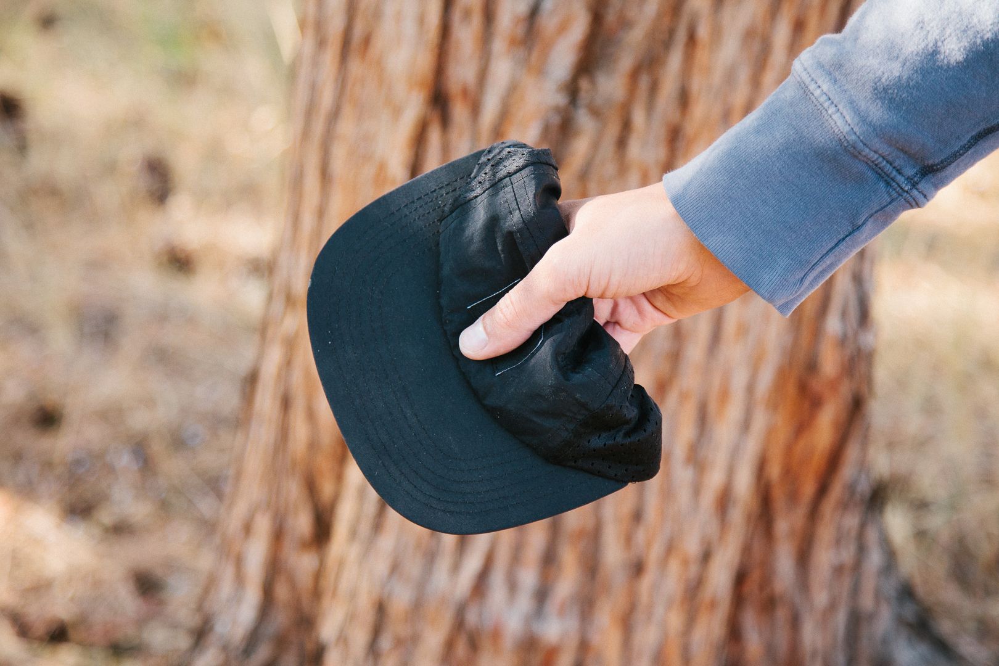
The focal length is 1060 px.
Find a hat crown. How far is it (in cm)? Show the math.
Pixel: (565, 351)
Endpoints: (472, 174), (615, 480)
Span in pixels = √((615 − 472)² + (480 − 174)²) = 338 px
Actual span ≈ 16.9 cm
Distance = focal length × actual span ÷ span in pixels = 1060 × 16.9 ÷ 338 = 53.0 cm
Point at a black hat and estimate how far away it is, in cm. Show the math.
Pixel: (449, 396)
Endpoints: (394, 192), (547, 515)
Span in pixels = √((547 − 394)² + (515 − 192)²) = 357 px
Actual span ≈ 18.1 cm
Distance = focal length × actual span ÷ span in pixels = 1060 × 18.1 ÷ 357 = 53.7 cm
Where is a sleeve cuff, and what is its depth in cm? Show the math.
Pixel: (784, 195)
Endpoints: (690, 227), (874, 164)
Span in pixels = √((874 − 690)² + (227 − 164)²) = 194 px
Actual span ≈ 9.0 cm
Distance = focal length × actual span ÷ span in pixels = 1060 × 9.0 ÷ 194 = 49.2 cm
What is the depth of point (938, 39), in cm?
45.3
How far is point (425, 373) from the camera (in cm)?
54.2
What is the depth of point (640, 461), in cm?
52.9
